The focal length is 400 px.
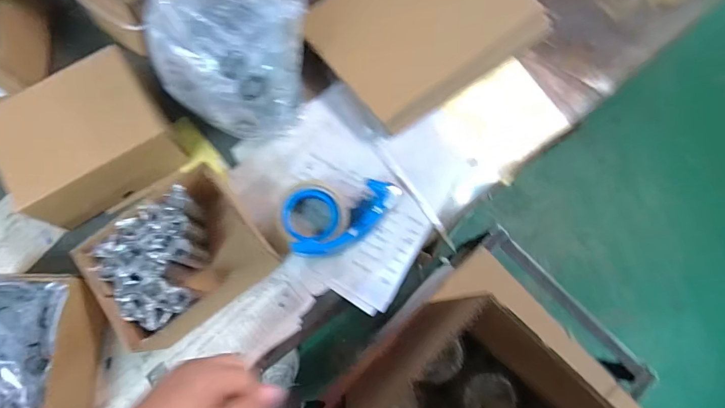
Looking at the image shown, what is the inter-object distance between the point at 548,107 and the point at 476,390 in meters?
0.458

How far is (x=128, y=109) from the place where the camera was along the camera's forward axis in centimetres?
49.2

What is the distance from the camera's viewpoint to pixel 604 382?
71.5 cm

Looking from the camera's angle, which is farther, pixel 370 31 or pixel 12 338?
pixel 370 31

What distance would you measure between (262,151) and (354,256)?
0.200m

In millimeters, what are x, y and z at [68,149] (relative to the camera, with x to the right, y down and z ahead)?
(-359, -67, 467)

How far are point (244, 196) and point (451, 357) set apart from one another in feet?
1.350

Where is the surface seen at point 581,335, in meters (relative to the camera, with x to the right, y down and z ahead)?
(0.559, 0.339, 1.046)

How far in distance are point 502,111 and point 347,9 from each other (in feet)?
0.986

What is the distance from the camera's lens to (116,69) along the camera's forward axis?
1.608ft

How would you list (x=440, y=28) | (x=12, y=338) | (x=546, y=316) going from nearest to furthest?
(x=12, y=338) → (x=440, y=28) → (x=546, y=316)

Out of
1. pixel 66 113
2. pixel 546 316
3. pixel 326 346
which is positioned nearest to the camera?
pixel 66 113

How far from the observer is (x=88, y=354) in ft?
1.478

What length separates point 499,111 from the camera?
2.154 ft

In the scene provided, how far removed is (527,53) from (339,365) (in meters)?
0.922

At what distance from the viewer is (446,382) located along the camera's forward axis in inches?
24.80

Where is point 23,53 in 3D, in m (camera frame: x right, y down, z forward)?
(-0.469, -0.208, 0.530)

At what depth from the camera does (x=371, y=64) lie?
690 mm

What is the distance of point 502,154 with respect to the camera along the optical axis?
644 millimetres

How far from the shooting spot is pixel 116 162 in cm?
49.0

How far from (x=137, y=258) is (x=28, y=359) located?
0.170 meters

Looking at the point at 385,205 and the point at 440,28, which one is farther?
the point at 440,28

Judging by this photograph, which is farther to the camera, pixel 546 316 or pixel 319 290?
pixel 546 316
